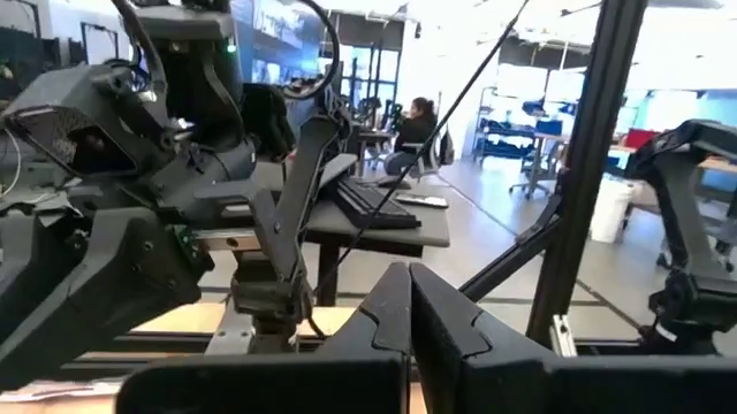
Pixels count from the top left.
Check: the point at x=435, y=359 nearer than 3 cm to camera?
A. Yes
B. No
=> B
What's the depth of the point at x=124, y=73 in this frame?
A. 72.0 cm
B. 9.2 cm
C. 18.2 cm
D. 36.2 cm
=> C
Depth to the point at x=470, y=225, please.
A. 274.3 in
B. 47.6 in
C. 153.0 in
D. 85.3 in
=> C
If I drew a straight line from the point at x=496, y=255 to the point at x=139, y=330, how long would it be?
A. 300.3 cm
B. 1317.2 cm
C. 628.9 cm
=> A
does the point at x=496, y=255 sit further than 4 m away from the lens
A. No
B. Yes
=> A
